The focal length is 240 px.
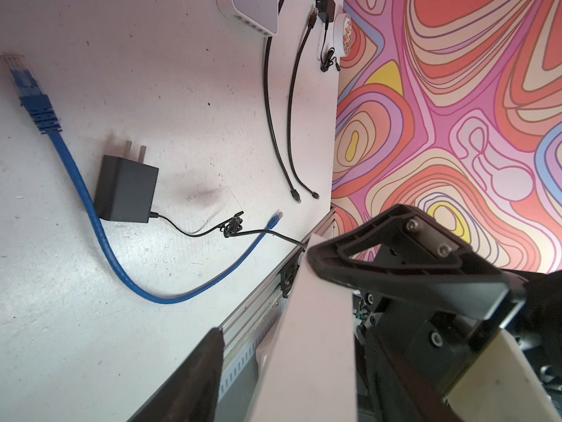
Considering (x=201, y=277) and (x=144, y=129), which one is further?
(x=201, y=277)

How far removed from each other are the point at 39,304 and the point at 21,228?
5.6 cm

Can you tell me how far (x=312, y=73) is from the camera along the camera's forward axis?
51.8cm

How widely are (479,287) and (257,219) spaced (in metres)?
0.357

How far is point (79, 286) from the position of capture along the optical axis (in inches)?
8.25

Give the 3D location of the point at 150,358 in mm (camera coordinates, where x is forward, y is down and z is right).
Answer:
(283, 157, -148)

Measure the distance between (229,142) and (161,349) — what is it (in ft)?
0.839

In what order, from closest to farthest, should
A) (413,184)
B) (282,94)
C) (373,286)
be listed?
(373,286), (282,94), (413,184)

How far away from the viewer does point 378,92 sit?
0.686m

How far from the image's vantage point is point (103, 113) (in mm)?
202

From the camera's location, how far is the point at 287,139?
468 mm

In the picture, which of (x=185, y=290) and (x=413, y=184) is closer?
(x=185, y=290)

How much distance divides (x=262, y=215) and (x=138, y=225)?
224 millimetres

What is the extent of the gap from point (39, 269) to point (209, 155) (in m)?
0.182

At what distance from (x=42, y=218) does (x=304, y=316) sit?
0.207 metres

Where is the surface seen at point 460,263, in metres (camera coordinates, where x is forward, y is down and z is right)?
(0.097, 0.021, 0.077)

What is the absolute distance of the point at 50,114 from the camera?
0.168m

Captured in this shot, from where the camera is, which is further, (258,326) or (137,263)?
(258,326)

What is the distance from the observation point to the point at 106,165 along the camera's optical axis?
199 millimetres

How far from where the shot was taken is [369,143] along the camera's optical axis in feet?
2.425

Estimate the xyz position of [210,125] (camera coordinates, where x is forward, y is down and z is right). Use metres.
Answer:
(0.298, -0.100, -0.087)

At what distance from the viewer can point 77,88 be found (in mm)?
185

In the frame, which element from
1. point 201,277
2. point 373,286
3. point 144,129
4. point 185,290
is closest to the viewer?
point 373,286
